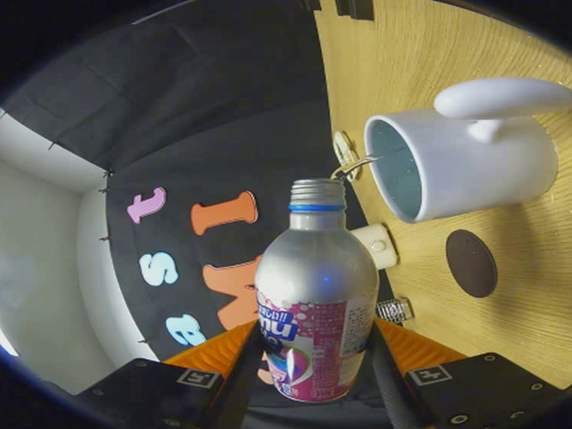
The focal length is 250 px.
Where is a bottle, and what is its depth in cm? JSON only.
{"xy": [316, 269], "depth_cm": 10.2}
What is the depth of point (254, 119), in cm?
73.9
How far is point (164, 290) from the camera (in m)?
0.797
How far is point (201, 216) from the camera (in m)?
0.768
